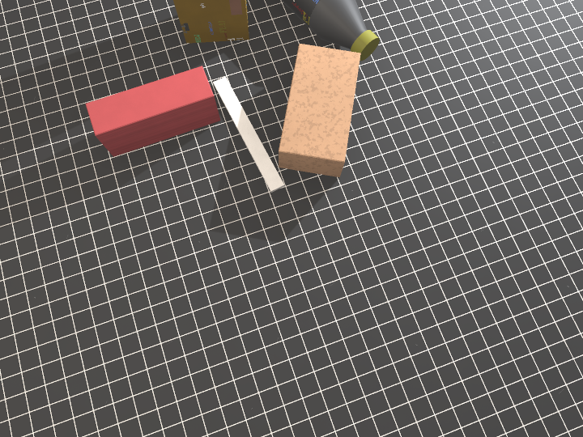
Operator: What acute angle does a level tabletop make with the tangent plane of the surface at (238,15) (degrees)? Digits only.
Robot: 90
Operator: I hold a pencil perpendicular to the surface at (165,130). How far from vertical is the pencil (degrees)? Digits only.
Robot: 90
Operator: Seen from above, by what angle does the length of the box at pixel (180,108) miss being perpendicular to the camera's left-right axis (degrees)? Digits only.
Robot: 65
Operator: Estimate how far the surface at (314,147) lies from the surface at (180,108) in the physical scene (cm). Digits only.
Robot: 13.5
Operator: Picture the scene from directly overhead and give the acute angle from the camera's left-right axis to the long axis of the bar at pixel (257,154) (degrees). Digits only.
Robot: 63
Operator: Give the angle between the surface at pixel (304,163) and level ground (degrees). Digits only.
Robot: 90
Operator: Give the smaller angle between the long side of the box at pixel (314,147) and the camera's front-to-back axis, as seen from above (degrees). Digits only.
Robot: 6
